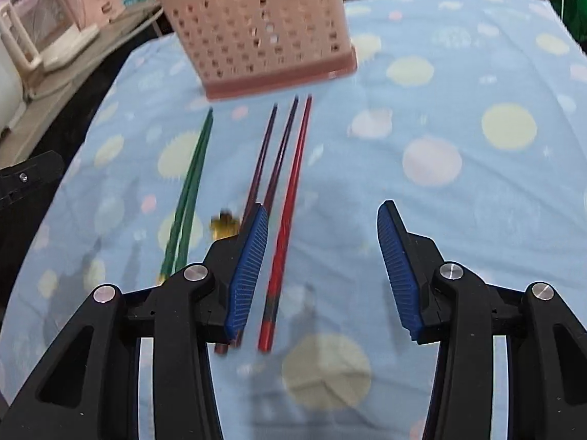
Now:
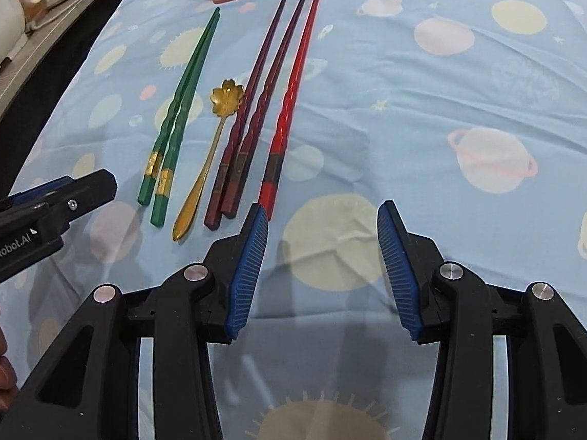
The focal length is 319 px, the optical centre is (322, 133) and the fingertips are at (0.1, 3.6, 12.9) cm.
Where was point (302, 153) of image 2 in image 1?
[296, 294]
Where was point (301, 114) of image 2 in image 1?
[295, 254]
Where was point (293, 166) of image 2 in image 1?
[288, 306]
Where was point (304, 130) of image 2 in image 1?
[297, 271]
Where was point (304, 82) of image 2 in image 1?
[296, 217]
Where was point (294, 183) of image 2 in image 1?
[289, 320]
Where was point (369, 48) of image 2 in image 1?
[358, 178]
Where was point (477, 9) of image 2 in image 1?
[467, 120]
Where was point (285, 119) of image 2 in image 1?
[280, 258]
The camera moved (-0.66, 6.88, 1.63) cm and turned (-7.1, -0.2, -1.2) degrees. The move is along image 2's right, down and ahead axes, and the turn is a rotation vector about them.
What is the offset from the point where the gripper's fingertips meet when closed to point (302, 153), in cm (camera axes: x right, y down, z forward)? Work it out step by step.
Same point in image 1: (296, 294)
Lens distortion: too large to triangulate
Estimated depth ≈ 18.4 cm
Right of the camera = (x - centre x) * depth / focal length = (302 - 322) * 18.4 / 319 = -1.2 cm
Down from the camera = (y - centre y) * depth / focal length = (153 - 133) * 18.4 / 319 = 1.2 cm
From the fingertips = (right, down, depth) - fingertips = (-1.2, 1.2, 18.4) - (0.1, 3.6, 12.9) = (-1.3, -2.4, 5.5) cm
Between the fingers? no
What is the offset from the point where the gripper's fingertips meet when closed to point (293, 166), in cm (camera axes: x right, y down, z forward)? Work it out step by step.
Same point in image 1: (288, 306)
Lens distortion: too large to triangulate
Estimated depth ≈ 18.0 cm
Right of the camera = (x - centre x) * depth / focal length = (293 - 322) * 18.0 / 319 = -1.6 cm
Down from the camera = (y - centre y) * depth / focal length = (166 - 133) * 18.0 / 319 = 1.9 cm
From the fingertips = (right, down, depth) - fingertips = (-1.6, 1.9, 18.0) - (0.1, 3.6, 12.9) = (-1.7, -1.7, 5.1) cm
Between the fingers? no
